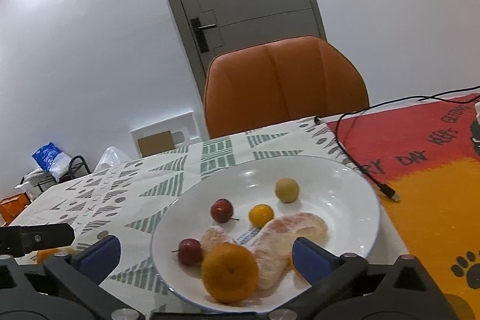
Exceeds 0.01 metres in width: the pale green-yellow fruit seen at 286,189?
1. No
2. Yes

2

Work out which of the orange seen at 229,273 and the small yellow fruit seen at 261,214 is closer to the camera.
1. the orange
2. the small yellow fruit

1

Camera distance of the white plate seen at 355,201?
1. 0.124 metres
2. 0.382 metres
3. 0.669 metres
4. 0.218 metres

4

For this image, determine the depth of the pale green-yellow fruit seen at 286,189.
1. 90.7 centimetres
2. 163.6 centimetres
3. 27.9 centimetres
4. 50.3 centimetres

3

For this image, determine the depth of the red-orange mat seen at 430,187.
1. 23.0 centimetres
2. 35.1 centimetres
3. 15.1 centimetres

1

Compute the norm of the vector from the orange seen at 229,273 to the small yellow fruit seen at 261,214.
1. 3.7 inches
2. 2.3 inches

1

